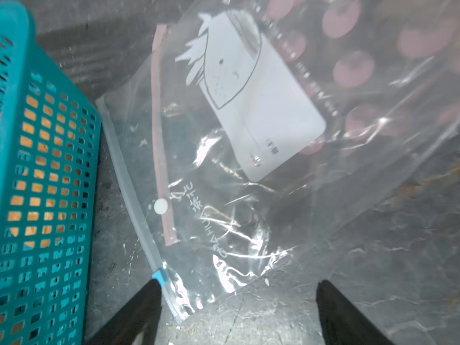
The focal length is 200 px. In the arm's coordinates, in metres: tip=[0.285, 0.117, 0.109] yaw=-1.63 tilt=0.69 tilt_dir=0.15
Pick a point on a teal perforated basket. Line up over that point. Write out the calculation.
Teal perforated basket: pixel (32, 253)
Going straight down, the gripper lands at: (261, 254)
Gap right in the picture ≈ -0.174 m
Gap up in the picture ≈ 0.006 m
Picture right, in the arm's axes = (cos(yaw), sin(yaw)) = (cos(-1.63), sin(-1.63)) = (-0.059, -0.998)
Picture up, in the arm's axes = (-sin(yaw), cos(yaw)) = (0.998, -0.059)
Move = gap right · picture right + gap up · picture up = -0.174 · (-0.059, -0.998) + 0.006 · (0.998, -0.059) = (0.016, 0.173) m
New position = tip + move = (0.285, 0.117) + (0.016, 0.173) = (0.301, 0.290) m
Length of the move = √(0.016² + 0.173²) = 0.174 m
Lined up to begin with (within 0.02 m)? 0.174 ≥ 0.02, so no
